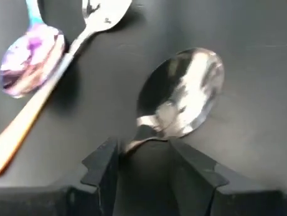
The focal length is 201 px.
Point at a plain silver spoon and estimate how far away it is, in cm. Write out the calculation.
Location: (182, 100)
Edges: (142, 90), (202, 122)
Size in the image = sqrt((202 - 142)**2 + (122 - 90)**2) = 68 px
Real size ~ 4.1 cm
Distance from the camera = focal length * real size / size in the image = 201 * 4.1 / 68 = 12.1 cm
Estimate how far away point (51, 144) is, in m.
0.132
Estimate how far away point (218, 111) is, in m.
0.117
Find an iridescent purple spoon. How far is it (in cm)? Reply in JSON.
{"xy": [32, 55], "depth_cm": 12.5}
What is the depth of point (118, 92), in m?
0.131
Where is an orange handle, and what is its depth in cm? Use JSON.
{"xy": [19, 128], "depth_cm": 13.6}
